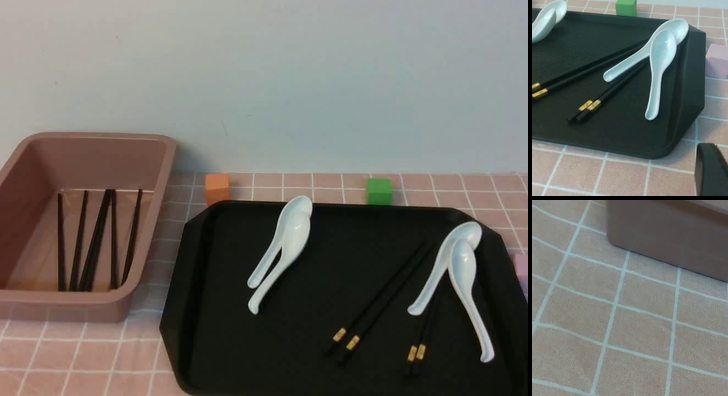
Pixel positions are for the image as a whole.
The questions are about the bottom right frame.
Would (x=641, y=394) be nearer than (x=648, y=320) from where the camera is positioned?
Yes

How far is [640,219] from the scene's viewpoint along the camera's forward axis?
281mm

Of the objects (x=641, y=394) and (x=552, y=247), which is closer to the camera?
(x=641, y=394)

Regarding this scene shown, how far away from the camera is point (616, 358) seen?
0.247 m

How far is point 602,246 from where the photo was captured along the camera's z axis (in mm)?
315

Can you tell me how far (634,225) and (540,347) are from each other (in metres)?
0.117

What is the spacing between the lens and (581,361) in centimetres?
23.9

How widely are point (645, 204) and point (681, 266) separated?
2.96 inches

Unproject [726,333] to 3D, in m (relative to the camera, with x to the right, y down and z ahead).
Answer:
(0.077, 0.028, 0.289)

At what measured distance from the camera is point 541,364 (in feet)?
0.755

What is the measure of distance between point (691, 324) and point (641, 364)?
2.32 inches

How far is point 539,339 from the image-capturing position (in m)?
0.241

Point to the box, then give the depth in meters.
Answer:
[714, 250], 0.291 meters

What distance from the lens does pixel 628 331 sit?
264 mm

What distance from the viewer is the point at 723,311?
11.98 inches

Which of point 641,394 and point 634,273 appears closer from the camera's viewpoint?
point 641,394

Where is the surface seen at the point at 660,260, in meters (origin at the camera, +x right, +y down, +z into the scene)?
(0.027, -0.033, 0.319)

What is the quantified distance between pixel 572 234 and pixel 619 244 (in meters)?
0.040
